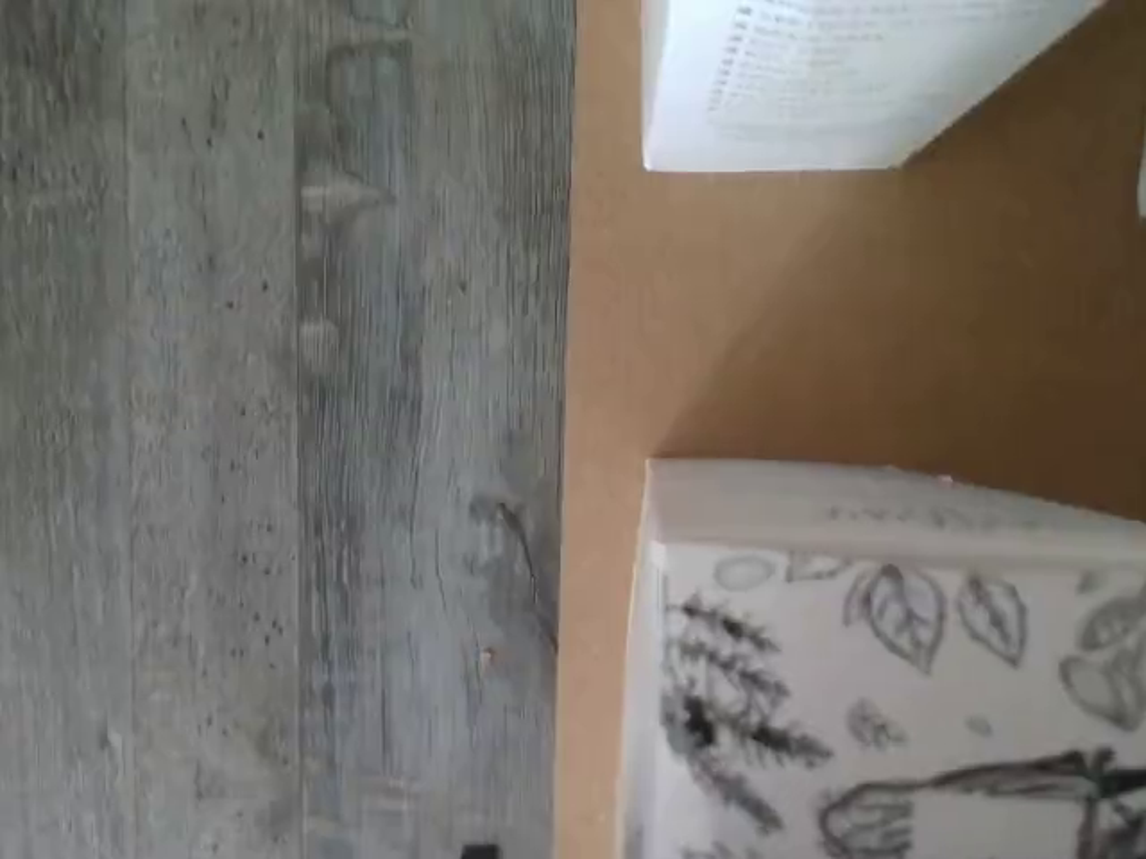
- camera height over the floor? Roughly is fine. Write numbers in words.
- three hundred fifty-nine millimetres
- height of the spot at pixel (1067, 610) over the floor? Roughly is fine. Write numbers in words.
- two hundred sixty-two millimetres
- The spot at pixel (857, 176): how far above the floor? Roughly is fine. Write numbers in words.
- seventy-five millimetres
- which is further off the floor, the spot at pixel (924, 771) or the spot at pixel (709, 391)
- the spot at pixel (924, 771)
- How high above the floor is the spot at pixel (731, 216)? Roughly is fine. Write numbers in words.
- seventy-two millimetres
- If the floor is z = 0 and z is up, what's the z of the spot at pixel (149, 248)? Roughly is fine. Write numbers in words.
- zero millimetres
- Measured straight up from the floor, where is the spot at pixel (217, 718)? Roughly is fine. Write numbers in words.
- zero millimetres
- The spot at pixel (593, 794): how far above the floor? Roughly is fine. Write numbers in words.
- seventy-four millimetres
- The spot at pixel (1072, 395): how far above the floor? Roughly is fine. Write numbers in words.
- seventy-nine millimetres
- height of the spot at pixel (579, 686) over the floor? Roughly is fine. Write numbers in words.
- seventy-two millimetres
